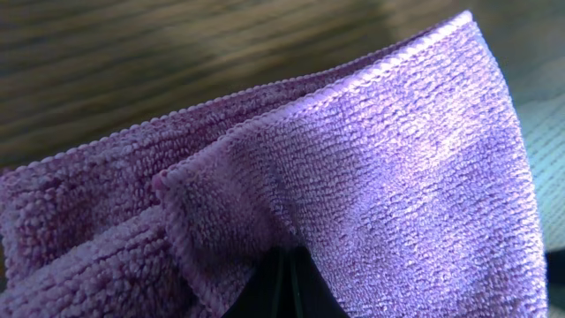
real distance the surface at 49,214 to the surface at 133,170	0.023 meters
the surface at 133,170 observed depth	0.083 meters
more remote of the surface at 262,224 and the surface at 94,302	the surface at 262,224
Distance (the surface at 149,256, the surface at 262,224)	0.031 meters
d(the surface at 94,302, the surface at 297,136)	0.063 meters
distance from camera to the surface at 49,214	0.076 meters
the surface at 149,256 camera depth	0.070 meters
